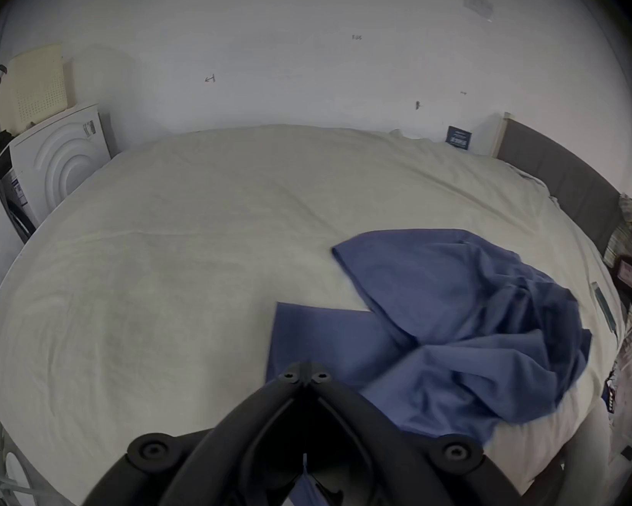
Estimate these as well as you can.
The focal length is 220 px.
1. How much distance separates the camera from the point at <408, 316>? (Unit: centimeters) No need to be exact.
around 20cm
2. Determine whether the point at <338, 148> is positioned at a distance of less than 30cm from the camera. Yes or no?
no
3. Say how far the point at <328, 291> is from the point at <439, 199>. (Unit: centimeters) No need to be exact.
around 33cm
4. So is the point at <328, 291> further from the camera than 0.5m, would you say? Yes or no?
no
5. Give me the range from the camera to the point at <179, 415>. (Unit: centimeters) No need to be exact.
around 12cm
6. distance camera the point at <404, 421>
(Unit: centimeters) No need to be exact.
around 12cm
